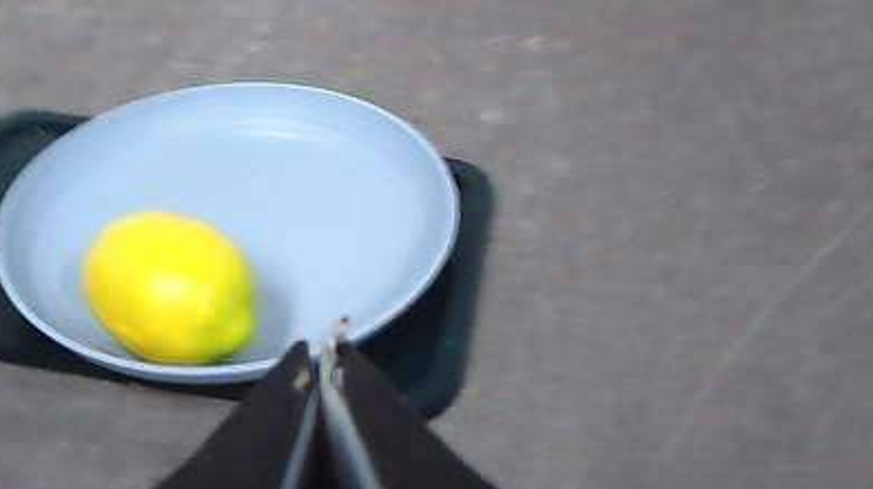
[request] If this photo were rotated a quarter turn clockwise, which part would the lemon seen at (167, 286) end up in, top or bottom?
[reply] Top
[request] If air were blown at the lemon from the outside inward toward the photo's middle, which way would the lemon be pushed, right or left?
[reply] Right
